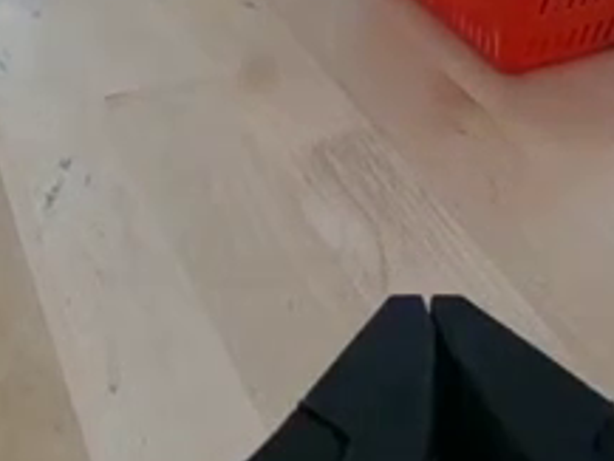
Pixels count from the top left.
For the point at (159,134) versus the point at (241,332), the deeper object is the point at (159,134).
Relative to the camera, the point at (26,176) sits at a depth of 34.2 centimeters.
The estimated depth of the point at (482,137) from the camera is 35.9 centimeters.
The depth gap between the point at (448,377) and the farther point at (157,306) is 20.7 centimeters.
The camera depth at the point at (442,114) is 37.1 centimeters.
